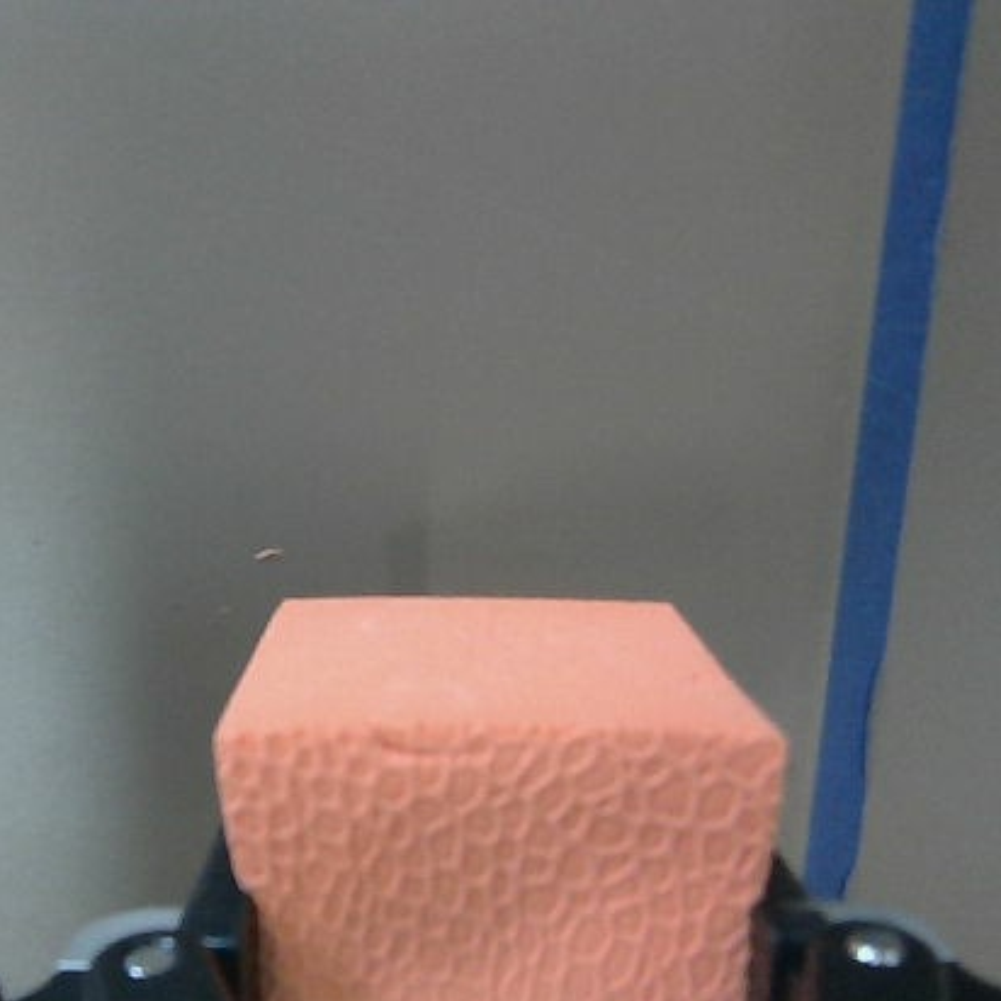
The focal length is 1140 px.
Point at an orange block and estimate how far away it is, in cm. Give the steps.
Location: (504, 807)
Edges: (241, 881), (761, 881)
Size in pixels = 761 - 241 = 520 px
Physical size ≈ 5.7 cm
Depth = focal length × physical size / size in pixels = 1140 × 5.7 / 520 = 12.5 cm
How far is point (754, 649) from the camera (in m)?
0.205
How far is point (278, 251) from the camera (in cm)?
19.5
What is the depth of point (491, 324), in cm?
19.5
